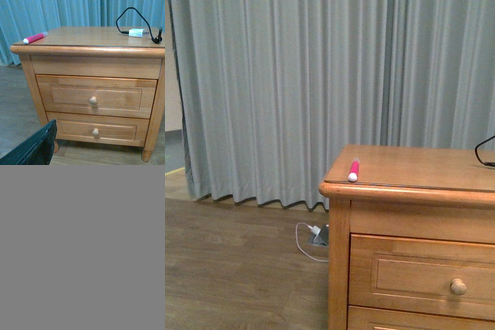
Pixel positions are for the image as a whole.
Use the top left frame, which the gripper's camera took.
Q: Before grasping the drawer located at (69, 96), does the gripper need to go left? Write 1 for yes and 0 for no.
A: 1
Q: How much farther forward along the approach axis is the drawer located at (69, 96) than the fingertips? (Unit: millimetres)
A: 346 mm
